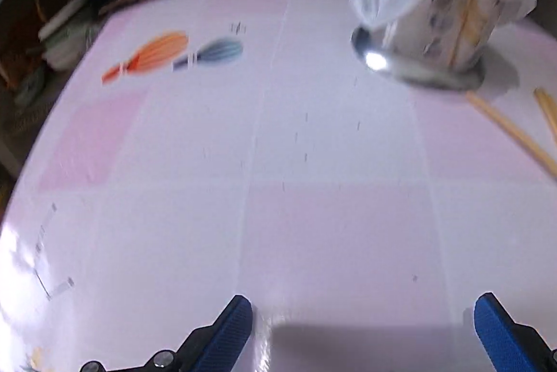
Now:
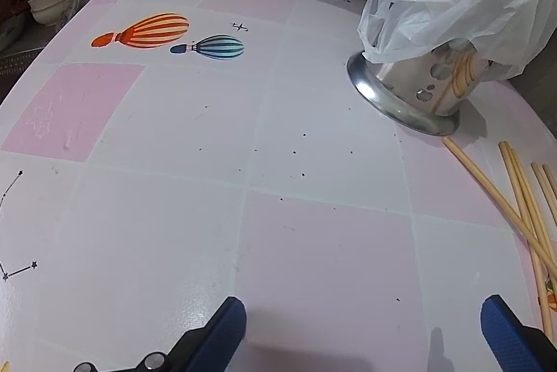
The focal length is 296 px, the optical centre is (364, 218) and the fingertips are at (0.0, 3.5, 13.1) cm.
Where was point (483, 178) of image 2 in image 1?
[518, 132]
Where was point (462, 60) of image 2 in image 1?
[466, 5]
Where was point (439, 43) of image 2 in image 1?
out of view
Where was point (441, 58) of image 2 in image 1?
[438, 9]
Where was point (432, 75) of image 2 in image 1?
[433, 28]
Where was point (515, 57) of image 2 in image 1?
out of view
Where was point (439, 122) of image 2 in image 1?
[460, 78]
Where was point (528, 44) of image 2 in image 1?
out of view
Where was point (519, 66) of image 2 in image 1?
[529, 0]
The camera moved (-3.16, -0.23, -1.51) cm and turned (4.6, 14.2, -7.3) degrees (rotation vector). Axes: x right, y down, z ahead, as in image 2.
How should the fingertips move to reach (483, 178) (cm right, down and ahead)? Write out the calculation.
Same point in image 1: (518, 132)
Lens distortion: too large to triangulate
Estimated depth ~ 22.7 cm
Right of the camera ~ 9.8 cm
Down from the camera ~ -3.3 cm
From the fingertips = (right, down, depth) - fingertips = (9.8, -3.3, 22.7) - (0.0, 3.5, 13.1) = (9.8, -6.8, 9.6) cm
Between the fingers? no
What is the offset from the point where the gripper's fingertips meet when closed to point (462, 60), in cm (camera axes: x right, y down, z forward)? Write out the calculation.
Same point in image 1: (466, 5)
Lens distortion: too large to triangulate
Estimated depth ~ 18.3 cm
Right of the camera ~ 7.1 cm
Down from the camera ~ -11.4 cm
From the fingertips = (right, down, depth) - fingertips = (7.1, -11.4, 18.3) - (0.0, 3.5, 13.1) = (7.1, -14.9, 5.2) cm
Between the fingers? no
